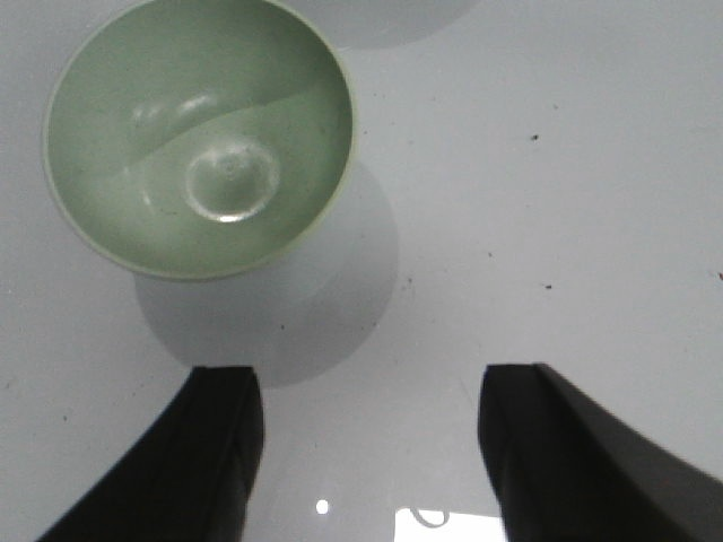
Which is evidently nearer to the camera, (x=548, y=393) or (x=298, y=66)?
(x=548, y=393)

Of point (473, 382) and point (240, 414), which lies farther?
point (473, 382)

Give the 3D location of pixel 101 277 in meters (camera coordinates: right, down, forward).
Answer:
(-0.131, 0.010, 0.286)

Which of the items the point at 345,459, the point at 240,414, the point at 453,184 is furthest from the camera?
the point at 453,184

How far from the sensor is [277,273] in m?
0.287

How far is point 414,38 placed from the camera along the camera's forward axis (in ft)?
1.048

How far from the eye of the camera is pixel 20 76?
312 mm

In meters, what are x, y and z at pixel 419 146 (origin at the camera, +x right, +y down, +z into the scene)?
(0.034, -0.061, 0.304)

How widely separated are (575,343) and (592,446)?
0.211 metres

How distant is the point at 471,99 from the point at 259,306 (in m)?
0.162

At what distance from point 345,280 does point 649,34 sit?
0.225m

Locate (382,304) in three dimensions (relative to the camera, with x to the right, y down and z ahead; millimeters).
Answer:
(13, 24, 283)

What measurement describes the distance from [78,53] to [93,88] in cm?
1.7

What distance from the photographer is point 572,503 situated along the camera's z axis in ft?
0.264

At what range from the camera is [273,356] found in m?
0.277

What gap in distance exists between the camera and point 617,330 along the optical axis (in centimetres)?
28.1

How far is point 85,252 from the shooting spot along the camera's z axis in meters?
0.289

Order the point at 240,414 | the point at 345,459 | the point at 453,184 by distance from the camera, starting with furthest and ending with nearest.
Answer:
the point at 453,184, the point at 345,459, the point at 240,414

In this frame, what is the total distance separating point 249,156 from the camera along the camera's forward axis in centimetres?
30.3

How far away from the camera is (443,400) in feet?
0.895

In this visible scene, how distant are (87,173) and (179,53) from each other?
7.7 centimetres

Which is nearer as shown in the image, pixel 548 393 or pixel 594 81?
pixel 548 393

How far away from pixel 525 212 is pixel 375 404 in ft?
0.416
